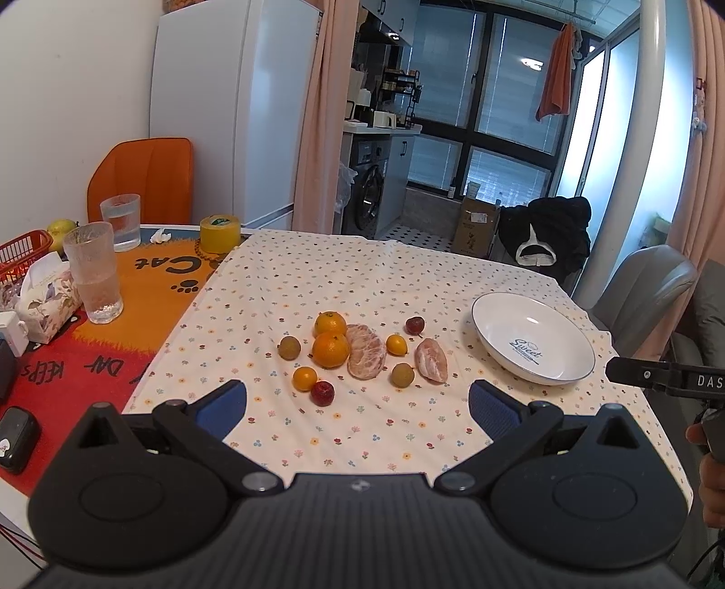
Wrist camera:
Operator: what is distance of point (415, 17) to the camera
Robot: 2.1 m.
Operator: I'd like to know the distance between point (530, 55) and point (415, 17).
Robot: 1.0 m.
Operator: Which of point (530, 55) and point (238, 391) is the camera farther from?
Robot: Point (530, 55).
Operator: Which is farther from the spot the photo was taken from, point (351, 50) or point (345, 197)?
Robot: Point (345, 197).
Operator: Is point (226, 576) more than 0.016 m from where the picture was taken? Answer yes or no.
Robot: Yes.
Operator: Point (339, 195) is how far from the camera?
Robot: 1.7 m.
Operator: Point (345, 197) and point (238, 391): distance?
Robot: 1.7 m.
